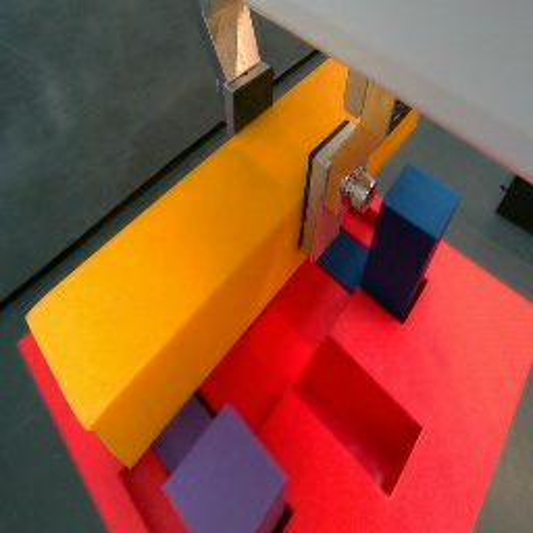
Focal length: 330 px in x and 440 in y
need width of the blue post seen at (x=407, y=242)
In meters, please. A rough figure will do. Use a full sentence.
The breadth of the blue post seen at (x=407, y=242) is about 0.03 m.
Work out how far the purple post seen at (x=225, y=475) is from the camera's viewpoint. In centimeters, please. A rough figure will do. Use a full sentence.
The purple post seen at (x=225, y=475) appears at a camera distance of 11 cm.
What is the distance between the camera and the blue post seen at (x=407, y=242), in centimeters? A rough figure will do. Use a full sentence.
Looking through the camera, the blue post seen at (x=407, y=242) is about 17 cm away.
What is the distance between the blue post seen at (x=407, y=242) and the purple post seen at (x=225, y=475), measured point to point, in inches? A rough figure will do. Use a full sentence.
Going straight from the blue post seen at (x=407, y=242) to the purple post seen at (x=225, y=475) covers 5 in.
